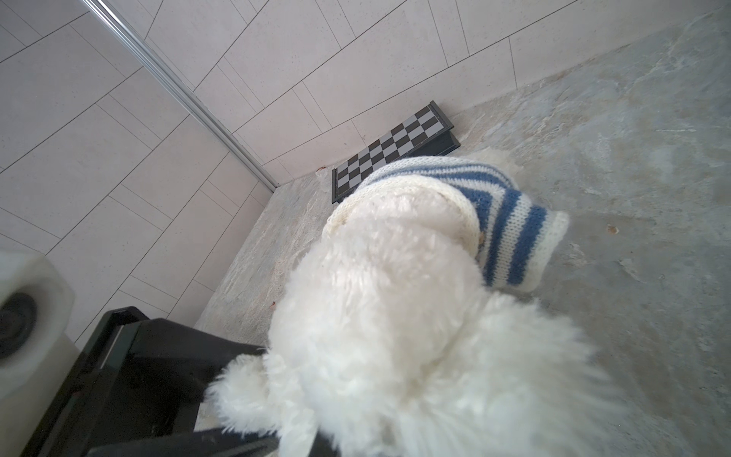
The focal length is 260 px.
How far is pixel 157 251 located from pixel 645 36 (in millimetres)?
994

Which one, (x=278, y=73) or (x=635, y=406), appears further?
(x=278, y=73)

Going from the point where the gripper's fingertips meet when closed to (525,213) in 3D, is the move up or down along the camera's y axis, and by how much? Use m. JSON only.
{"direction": "up", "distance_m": 0.066}

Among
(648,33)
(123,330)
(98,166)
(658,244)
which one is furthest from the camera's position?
(98,166)

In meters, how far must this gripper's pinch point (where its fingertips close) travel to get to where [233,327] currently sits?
0.51

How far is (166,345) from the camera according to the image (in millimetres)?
128

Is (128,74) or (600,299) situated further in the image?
(128,74)

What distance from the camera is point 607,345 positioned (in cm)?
20.4

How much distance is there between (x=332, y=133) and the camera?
680mm

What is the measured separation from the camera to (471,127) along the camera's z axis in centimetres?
45.7

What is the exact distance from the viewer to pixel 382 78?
20.99 inches

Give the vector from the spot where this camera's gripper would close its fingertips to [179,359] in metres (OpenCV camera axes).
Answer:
(-0.084, 0.002, 0.033)

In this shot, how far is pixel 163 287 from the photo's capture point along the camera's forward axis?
0.67 m

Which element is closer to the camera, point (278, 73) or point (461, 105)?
point (461, 105)

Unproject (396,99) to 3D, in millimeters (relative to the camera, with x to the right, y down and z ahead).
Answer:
(96, -296, 556)

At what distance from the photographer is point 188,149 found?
73.5cm

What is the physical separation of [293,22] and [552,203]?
1.790ft

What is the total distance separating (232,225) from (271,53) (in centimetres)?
46.2

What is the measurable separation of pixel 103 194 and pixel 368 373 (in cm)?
79.8

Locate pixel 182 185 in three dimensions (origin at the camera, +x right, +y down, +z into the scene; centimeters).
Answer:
(-47.4, -15.9, 71.9)

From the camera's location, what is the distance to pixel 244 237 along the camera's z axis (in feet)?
2.77

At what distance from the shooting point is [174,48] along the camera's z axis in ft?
2.08

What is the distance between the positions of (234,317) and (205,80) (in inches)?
22.92

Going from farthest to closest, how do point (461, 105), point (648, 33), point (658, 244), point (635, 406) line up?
point (461, 105) → point (648, 33) → point (658, 244) → point (635, 406)

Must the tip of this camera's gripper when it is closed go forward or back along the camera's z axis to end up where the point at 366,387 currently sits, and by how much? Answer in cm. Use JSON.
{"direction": "back", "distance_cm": 2.5}

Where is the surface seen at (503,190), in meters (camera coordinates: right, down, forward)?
(0.084, -0.028, 0.141)

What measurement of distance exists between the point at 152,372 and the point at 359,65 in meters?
0.58
